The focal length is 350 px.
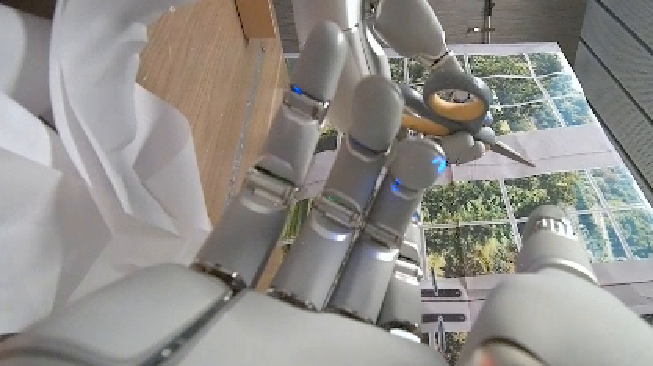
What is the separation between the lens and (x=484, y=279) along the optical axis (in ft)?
2.02

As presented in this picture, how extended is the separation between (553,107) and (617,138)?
3.636 feet

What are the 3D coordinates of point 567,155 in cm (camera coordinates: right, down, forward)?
(57.8, -6.5, 75.2)

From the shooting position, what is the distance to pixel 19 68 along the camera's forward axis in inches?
8.48

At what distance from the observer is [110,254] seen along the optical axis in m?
0.23

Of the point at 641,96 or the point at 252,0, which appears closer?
the point at 252,0

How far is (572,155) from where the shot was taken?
74.9 centimetres

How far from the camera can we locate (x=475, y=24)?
1870mm

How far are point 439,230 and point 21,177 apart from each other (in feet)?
2.13

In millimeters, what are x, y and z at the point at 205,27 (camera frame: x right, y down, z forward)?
(-144, -179, 512)

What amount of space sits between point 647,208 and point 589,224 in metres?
0.13

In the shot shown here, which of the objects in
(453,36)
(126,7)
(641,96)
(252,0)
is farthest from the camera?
(453,36)

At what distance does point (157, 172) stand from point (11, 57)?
0.11 metres

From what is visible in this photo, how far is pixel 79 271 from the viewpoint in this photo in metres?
0.23

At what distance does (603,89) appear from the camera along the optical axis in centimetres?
168.7

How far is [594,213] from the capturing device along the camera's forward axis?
63.3 cm

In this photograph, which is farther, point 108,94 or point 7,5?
point 108,94

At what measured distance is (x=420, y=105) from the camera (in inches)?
9.55

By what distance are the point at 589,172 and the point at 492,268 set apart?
1.107 feet

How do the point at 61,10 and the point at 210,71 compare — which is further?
the point at 210,71

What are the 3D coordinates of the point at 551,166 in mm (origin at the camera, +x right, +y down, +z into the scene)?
(533, -40, 746)

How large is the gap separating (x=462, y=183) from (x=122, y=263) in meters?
0.70

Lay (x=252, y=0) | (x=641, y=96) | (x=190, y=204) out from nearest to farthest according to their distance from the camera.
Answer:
(x=190, y=204) → (x=252, y=0) → (x=641, y=96)
